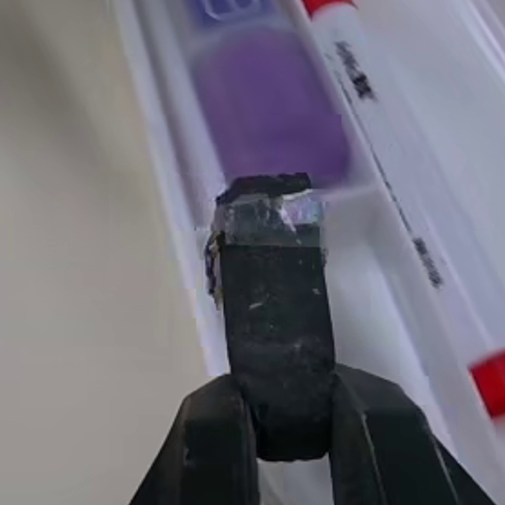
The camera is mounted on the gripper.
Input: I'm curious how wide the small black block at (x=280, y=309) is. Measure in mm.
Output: around 14 mm
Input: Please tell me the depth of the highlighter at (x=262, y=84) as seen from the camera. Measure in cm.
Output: around 15.5 cm
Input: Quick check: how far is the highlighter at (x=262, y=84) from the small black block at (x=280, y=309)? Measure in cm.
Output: around 7.6 cm
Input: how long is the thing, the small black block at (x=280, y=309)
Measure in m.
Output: around 0.042 m
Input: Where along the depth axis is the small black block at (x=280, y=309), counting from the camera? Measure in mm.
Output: around 98 mm
